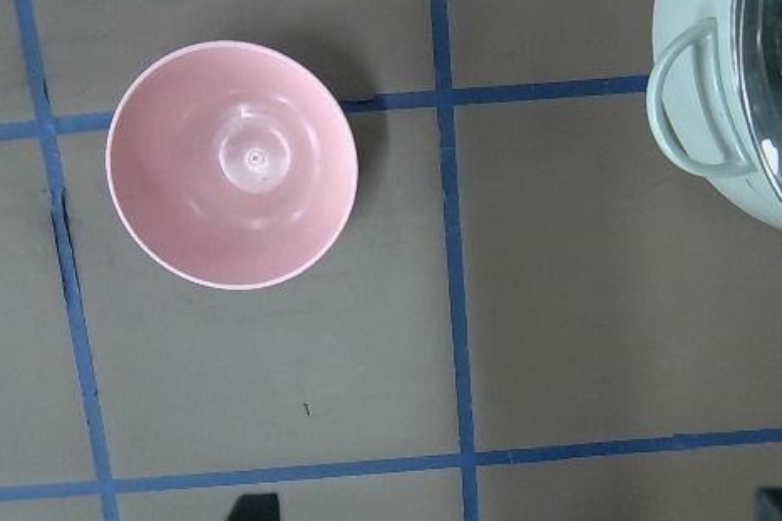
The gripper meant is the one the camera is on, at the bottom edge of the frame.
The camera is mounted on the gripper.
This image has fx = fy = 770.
How much up-down offset separates the pink bowl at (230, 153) from the TCP's approach line in the tool frame? -> That's 0.071 metres up, gripper frame.
how far ahead of the gripper tips is the pink bowl along its axis -> 0.311 metres ahead.
How much do the fingers need to go left or right to get in line with the pink bowl? -> About 0.145 metres to the left, I think.
